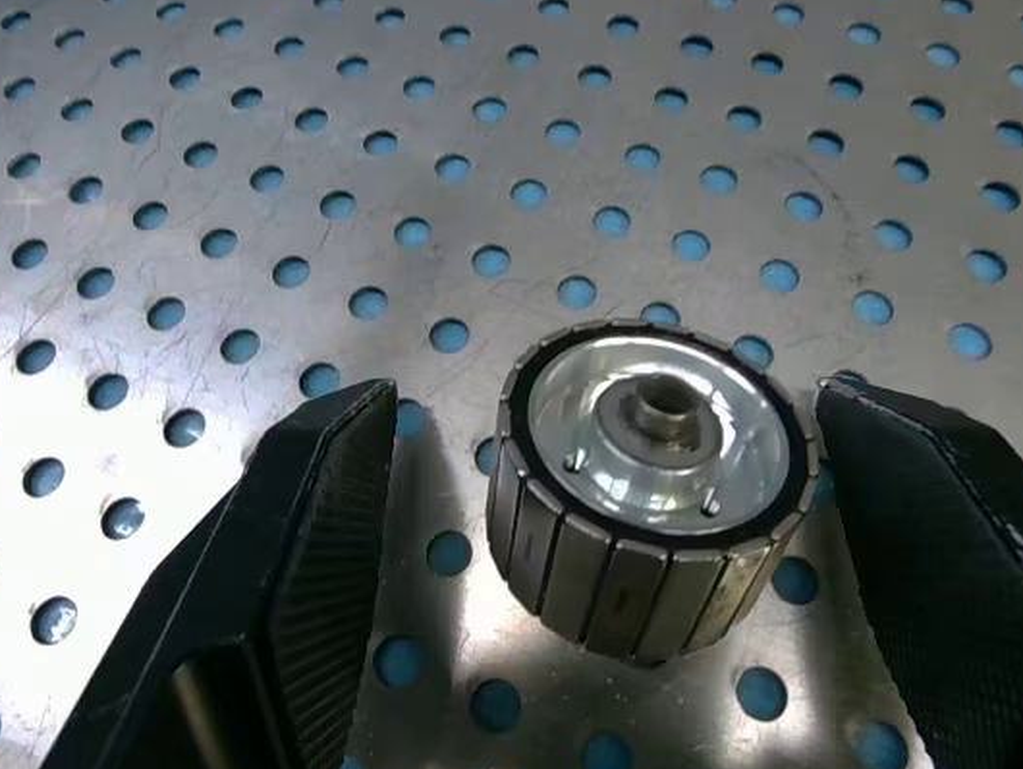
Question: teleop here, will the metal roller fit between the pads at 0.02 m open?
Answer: no

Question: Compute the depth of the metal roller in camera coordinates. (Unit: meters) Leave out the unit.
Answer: 0.085

